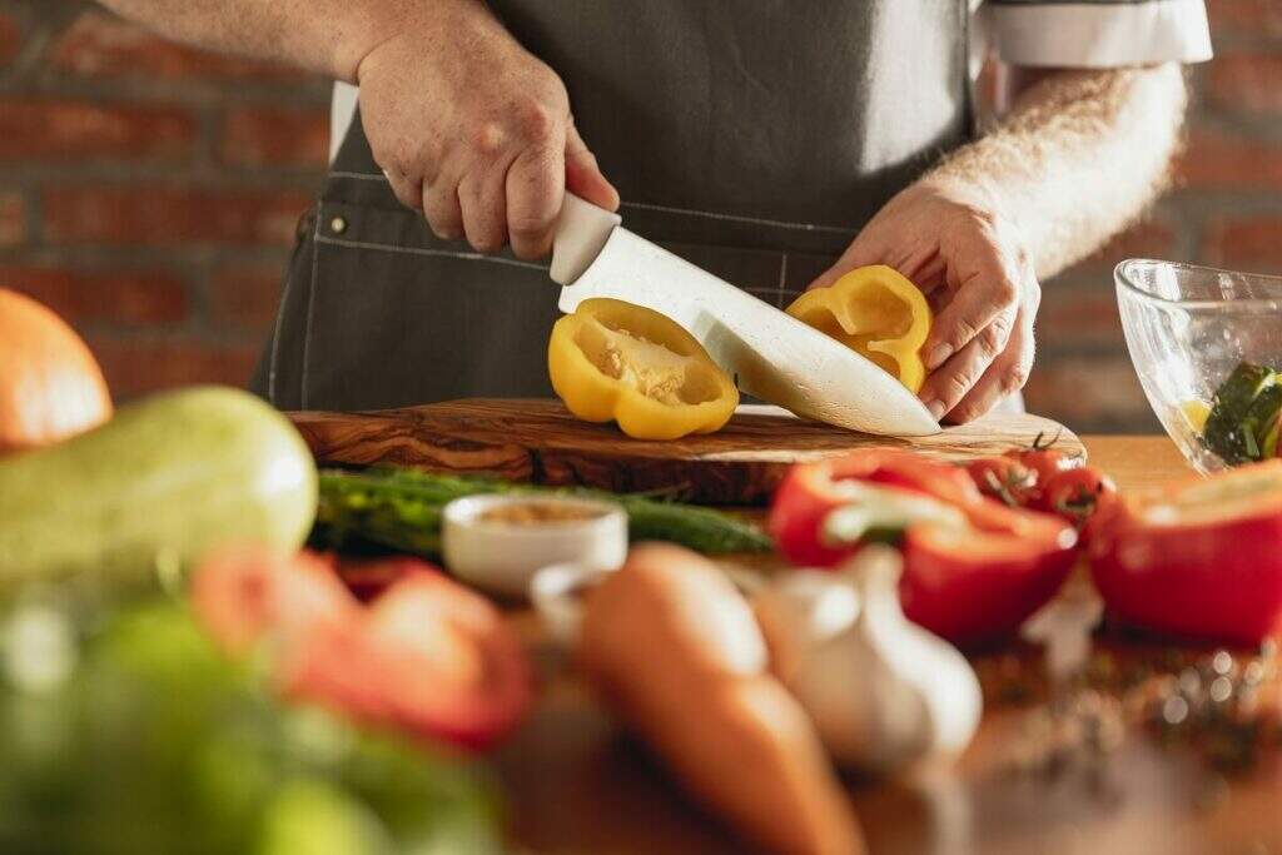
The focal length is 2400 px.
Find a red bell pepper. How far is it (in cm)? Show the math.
Pixel: (933, 540)
Edge pixels: (780, 486), (1059, 583)
Span in pixels = √((1059 - 780)² + (583 - 486)²) = 295 px
True span ≈ 11.6 cm
Distance = focal length · true span / span in pixels = 2400 · 11.6 / 295 = 94.4 cm
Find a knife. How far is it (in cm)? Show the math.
Pixel: (733, 328)
Edge pixels: (555, 232), (937, 432)
Span in pixels = √((937 - 555)² + (432 - 232)²) = 431 px
True span ≈ 24.0 cm
Distance = focal length · true span / span in pixels = 2400 · 24.0 / 431 = 133.6 cm
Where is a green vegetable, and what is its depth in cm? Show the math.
Pixel: (427, 495)
Edge pixels: (323, 502), (769, 541)
Span in pixels = √((769 - 323)² + (541 - 502)²) = 448 px
True span ≈ 19.8 cm
Distance = focal length · true span / span in pixels = 2400 · 19.8 / 448 = 106.1 cm
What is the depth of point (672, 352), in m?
1.37
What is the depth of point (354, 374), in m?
1.60
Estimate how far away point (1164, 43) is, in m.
1.70
